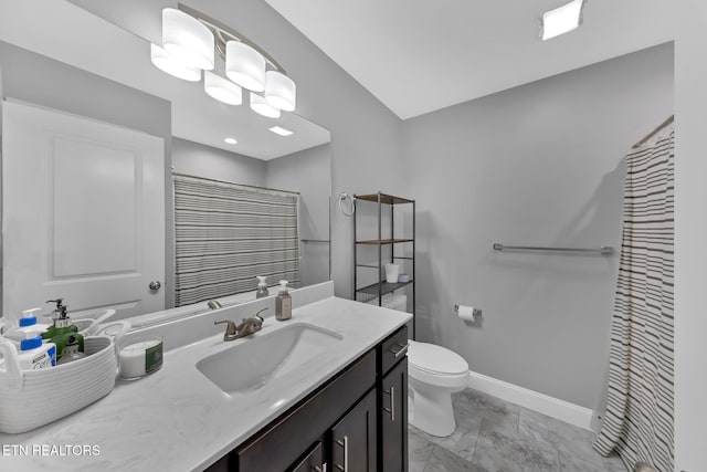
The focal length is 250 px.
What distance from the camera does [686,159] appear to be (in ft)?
1.26

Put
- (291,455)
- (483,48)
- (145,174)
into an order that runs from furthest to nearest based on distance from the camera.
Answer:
(483,48) → (145,174) → (291,455)

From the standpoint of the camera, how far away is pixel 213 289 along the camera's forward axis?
1060 mm

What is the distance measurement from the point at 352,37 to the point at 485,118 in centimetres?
123

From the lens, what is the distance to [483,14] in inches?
51.9

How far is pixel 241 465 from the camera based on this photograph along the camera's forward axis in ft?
1.73

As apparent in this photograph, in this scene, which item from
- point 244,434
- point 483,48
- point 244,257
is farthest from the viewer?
point 483,48

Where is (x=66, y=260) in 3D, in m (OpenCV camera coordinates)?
(-0.83, 0.07, 0.73)

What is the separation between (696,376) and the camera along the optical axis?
36 cm

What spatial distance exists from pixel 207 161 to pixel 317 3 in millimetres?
979

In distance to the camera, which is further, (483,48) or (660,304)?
(483,48)

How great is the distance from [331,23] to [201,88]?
32.6 inches

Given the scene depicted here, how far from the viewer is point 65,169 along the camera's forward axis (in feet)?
2.35

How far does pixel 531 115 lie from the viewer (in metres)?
1.87

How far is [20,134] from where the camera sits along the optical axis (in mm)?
667

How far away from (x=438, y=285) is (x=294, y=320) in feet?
4.90

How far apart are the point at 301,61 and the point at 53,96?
3.63 ft

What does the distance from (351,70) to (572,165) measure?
1.66 metres

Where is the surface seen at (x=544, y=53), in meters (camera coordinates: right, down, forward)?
(1.19, -1.14, 1.58)

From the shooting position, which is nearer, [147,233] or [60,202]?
[60,202]

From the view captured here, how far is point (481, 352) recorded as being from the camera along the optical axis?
207cm

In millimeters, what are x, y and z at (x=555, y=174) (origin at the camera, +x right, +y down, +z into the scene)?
(1423, -437, 1782)

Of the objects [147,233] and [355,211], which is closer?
[147,233]
